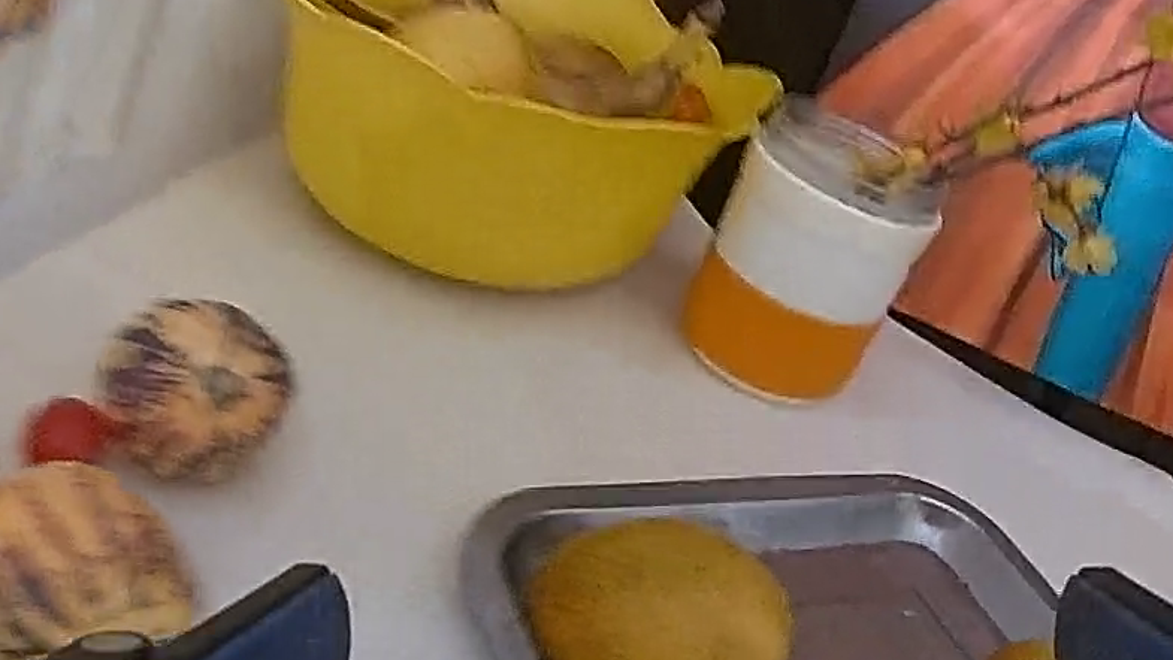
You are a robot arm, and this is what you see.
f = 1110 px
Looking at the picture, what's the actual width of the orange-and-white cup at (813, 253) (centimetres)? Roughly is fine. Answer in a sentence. The orange-and-white cup at (813, 253) has a width of 8 cm.
